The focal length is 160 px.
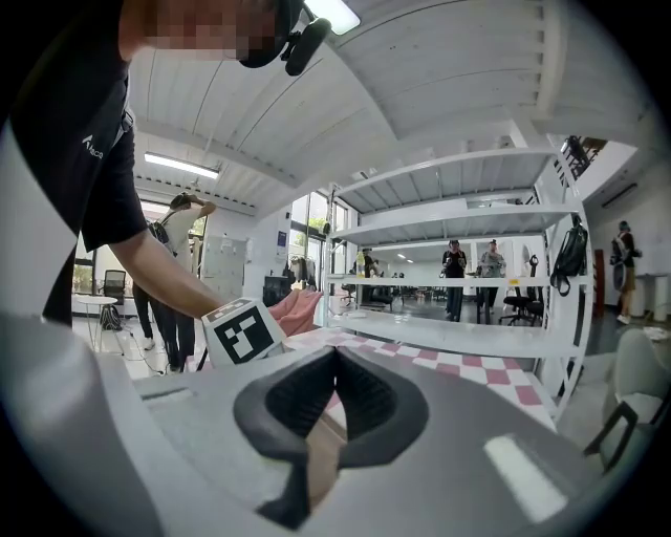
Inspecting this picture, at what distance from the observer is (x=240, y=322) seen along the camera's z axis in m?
0.147

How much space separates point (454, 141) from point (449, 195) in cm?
84.9

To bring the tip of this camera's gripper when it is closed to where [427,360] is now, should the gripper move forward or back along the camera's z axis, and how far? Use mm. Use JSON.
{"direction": "forward", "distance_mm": 317}

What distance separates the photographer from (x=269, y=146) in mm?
2021

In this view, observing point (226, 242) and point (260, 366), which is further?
point (226, 242)

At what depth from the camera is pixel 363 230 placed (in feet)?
4.340

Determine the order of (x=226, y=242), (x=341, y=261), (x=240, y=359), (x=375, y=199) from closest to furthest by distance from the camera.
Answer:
(x=240, y=359) → (x=375, y=199) → (x=226, y=242) → (x=341, y=261)

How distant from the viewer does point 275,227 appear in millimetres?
4800

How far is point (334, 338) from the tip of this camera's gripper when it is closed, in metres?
0.600

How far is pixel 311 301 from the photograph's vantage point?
2.072m

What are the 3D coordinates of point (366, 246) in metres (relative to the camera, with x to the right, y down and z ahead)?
(0.395, -0.270, 2.035)

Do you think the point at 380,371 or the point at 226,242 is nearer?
the point at 380,371

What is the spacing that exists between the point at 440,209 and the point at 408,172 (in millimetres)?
3776

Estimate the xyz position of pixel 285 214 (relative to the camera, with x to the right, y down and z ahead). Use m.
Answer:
(-1.714, -1.807, 5.086)

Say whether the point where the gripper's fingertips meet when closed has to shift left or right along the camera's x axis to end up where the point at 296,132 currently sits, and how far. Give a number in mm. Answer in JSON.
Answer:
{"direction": "left", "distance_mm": 557}

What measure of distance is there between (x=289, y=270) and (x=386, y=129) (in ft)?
15.231

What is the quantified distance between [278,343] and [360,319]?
1337 mm

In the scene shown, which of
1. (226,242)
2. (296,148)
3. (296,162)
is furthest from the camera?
(226,242)

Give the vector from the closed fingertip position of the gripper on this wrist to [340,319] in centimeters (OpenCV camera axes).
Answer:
(4.4, 41.7, 128.8)

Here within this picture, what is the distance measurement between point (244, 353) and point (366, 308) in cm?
204.8

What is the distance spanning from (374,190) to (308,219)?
5.068 m

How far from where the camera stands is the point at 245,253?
387.2 centimetres

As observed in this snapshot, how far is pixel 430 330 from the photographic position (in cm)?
106.2

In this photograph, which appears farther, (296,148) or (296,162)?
(296,162)

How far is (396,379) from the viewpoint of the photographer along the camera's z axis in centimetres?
7.3

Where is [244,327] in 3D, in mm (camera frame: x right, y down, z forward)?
(-98, 64, 150)

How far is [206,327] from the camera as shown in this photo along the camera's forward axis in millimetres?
121
